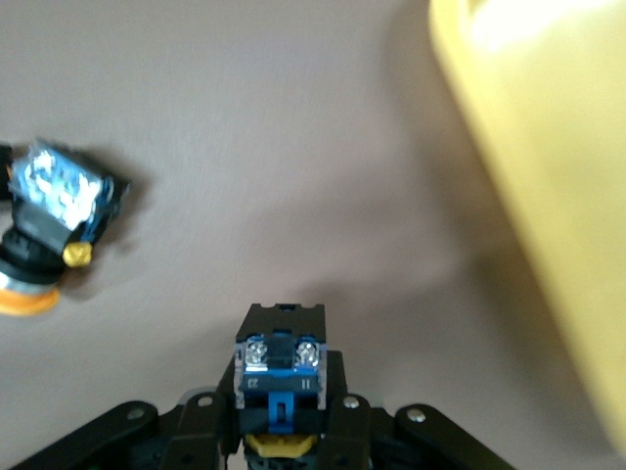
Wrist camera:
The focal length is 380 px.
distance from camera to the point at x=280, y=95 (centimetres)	18.3
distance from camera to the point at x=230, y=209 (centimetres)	19.1
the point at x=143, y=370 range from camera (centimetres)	20.4
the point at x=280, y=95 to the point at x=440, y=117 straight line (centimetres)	7.8
